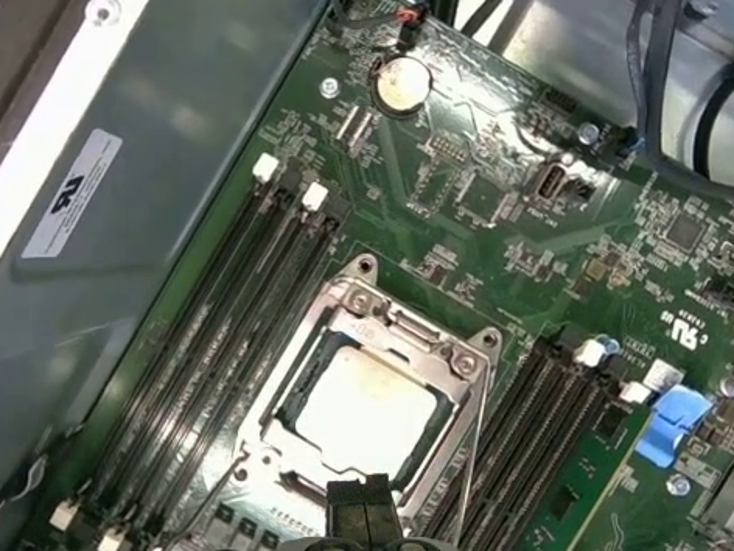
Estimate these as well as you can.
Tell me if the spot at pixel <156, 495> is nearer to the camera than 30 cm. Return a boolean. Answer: True
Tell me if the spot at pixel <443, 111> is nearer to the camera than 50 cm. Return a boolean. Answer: True
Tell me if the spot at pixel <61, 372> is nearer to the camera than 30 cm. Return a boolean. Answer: True
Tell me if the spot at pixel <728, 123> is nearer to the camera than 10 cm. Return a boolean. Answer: False
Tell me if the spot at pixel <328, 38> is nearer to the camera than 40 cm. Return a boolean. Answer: True
